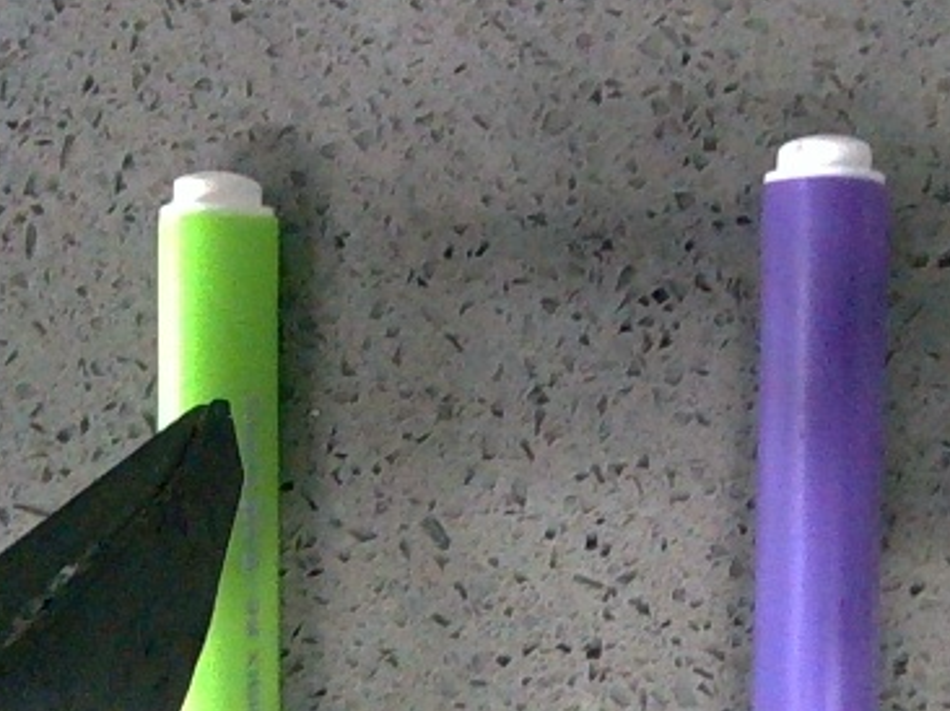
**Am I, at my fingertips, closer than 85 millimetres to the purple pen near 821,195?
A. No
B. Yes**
B

